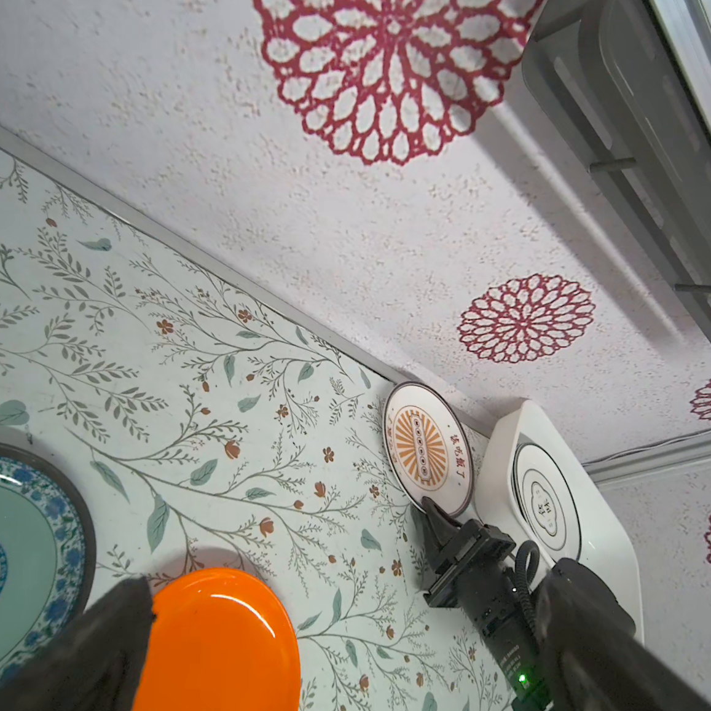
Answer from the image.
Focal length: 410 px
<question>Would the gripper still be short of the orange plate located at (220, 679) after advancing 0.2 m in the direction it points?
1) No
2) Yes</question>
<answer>1</answer>
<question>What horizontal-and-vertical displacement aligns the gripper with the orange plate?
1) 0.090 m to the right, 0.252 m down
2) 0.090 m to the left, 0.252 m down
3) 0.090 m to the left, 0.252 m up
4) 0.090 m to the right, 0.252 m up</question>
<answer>2</answer>
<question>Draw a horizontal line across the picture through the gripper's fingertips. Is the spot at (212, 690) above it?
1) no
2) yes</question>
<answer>1</answer>
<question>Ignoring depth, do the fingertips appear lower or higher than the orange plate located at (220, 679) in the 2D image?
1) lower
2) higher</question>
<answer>2</answer>
